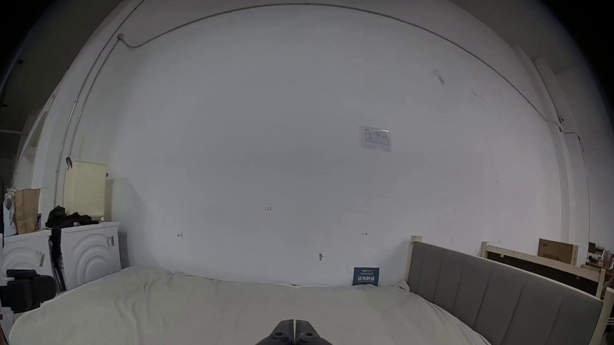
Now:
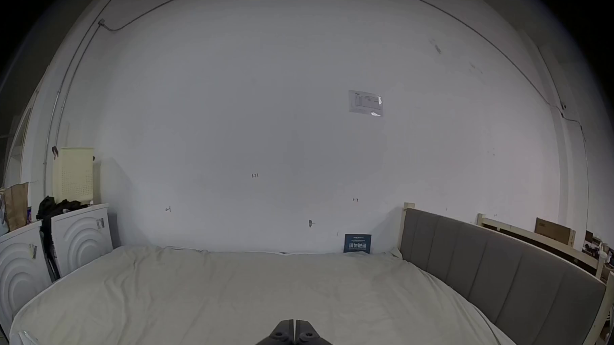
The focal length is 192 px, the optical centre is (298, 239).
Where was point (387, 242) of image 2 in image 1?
[395, 275]
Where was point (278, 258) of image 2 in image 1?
[289, 290]
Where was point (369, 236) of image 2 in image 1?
[377, 269]
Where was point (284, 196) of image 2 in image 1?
[295, 230]
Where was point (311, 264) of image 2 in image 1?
[321, 297]
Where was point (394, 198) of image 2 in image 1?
[401, 232]
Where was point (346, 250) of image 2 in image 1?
[355, 283]
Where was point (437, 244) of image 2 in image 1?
[443, 277]
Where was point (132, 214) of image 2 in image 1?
[143, 235]
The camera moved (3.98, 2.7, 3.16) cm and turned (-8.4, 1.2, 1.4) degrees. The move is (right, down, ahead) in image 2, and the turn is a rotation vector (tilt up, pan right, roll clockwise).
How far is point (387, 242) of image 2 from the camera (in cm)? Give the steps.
In image 1: (395, 275)
Lens distortion: too large to triangulate
Depth: about 118.9 cm
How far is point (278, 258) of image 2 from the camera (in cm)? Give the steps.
In image 1: (289, 290)
Lens distortion: small
With the camera's turn undone = (289, 290) rotated by (8.4, -1.2, -1.4) degrees = (286, 261)
Parallax in x = 286 - 278 = 8 px, too small to triangulate
Depth: about 103.7 cm
